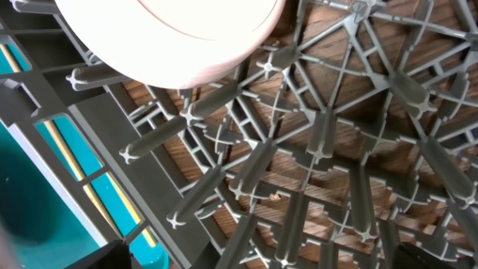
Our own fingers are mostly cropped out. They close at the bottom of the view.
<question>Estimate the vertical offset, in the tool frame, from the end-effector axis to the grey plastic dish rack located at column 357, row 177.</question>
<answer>Down by 4.2 centimetres.</answer>
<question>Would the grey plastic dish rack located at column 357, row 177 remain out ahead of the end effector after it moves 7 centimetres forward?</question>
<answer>Yep.</answer>
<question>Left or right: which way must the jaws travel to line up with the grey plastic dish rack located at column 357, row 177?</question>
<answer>right</answer>
